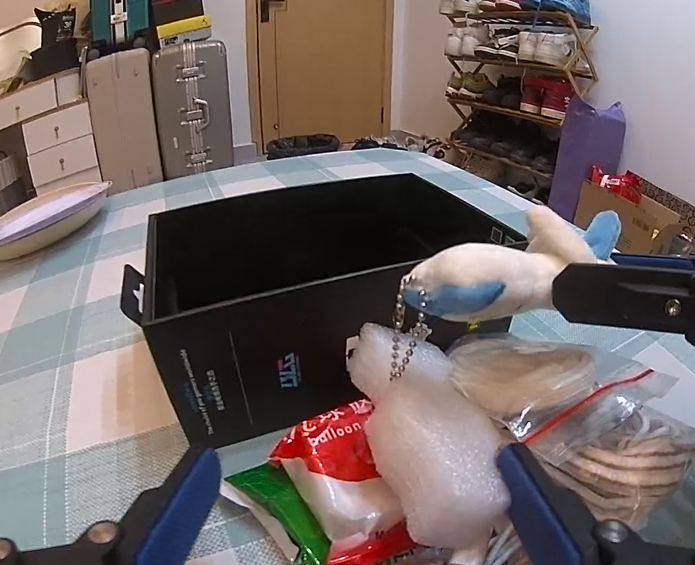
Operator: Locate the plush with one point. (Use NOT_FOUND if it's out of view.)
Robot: (489, 281)
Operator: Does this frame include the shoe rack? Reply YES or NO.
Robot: YES
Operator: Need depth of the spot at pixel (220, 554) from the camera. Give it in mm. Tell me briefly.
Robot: Around 125 millimeters.
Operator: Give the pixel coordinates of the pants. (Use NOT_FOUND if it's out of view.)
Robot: NOT_FOUND
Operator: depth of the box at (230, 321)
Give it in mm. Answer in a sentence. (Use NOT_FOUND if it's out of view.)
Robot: I'd estimate 142 millimeters.
